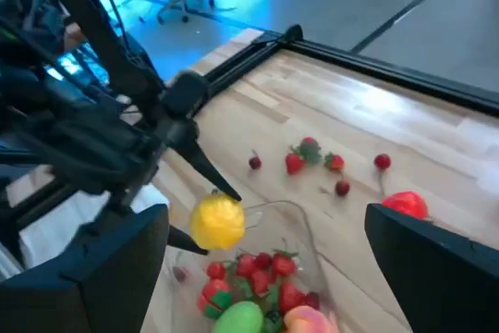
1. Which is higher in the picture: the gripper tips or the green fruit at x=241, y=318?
the gripper tips
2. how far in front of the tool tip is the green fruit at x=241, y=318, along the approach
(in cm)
16
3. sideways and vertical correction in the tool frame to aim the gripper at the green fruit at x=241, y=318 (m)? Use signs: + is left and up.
[+0.02, -0.22]
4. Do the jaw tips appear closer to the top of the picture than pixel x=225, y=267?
yes
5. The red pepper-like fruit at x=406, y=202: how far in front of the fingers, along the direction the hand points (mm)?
240
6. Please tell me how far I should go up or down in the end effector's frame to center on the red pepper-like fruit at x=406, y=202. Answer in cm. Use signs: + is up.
-12
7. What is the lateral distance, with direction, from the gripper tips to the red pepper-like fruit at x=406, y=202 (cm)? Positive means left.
-19
